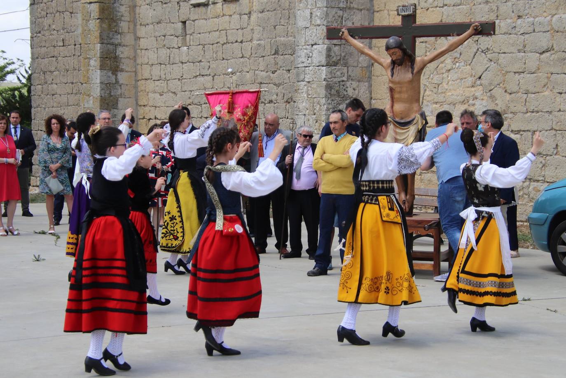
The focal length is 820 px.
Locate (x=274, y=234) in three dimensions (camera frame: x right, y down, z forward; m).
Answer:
(-0.13, 0.65, 11.73)

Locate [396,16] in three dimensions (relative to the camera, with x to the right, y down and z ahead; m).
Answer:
(1.76, -2.68, 12.68)

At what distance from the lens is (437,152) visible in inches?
316

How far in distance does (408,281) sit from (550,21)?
6.77 m

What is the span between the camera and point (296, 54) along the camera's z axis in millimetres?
13195

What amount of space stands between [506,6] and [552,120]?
5.68 feet

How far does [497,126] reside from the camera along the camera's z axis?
8188mm

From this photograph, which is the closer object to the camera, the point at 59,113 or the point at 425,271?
the point at 425,271

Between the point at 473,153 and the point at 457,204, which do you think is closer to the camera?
the point at 473,153

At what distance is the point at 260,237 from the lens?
9.93 metres

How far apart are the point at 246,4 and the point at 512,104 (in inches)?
240

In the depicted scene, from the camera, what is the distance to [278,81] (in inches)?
587

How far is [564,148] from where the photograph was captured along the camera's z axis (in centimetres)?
1096

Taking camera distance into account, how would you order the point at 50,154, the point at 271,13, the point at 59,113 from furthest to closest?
the point at 59,113, the point at 271,13, the point at 50,154

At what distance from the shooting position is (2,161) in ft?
37.9

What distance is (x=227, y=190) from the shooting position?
5219mm

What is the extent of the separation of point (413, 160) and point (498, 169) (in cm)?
71

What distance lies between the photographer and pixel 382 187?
5633 millimetres

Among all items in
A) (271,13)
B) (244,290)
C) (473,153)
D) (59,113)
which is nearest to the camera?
(244,290)

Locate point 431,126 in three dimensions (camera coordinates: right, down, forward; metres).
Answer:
(2.26, -0.95, 12.41)

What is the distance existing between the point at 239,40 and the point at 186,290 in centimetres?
896

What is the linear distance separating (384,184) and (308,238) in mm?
3878

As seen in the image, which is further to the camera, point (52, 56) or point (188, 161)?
point (52, 56)
